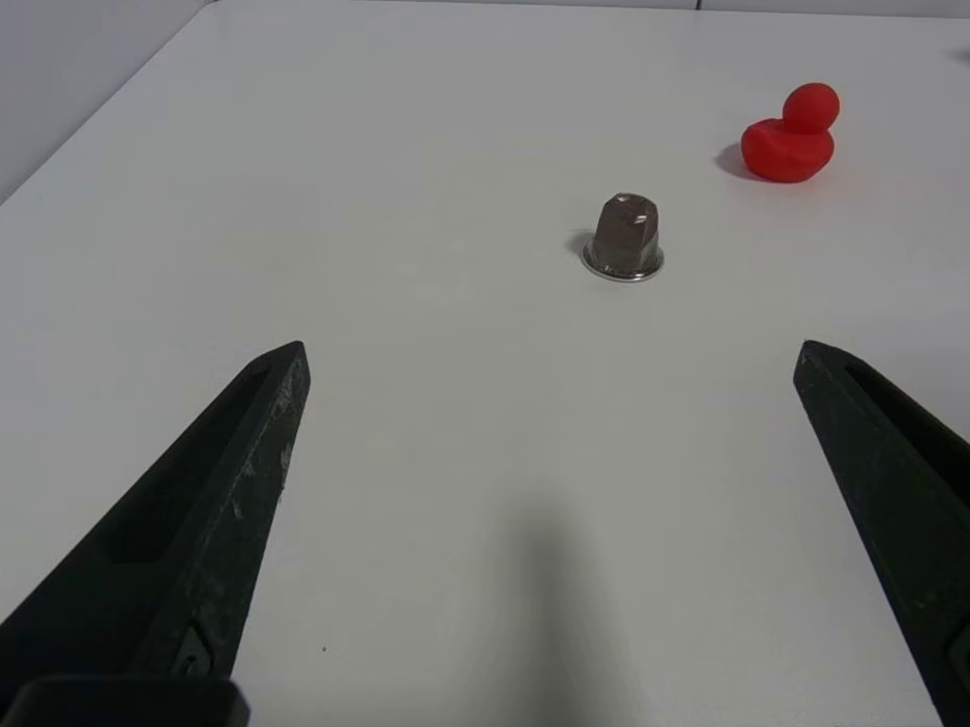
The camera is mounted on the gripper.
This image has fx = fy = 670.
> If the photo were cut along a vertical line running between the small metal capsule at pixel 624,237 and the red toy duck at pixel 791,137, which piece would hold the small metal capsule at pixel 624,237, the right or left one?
left
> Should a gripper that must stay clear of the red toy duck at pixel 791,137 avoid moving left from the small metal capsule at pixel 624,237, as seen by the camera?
no
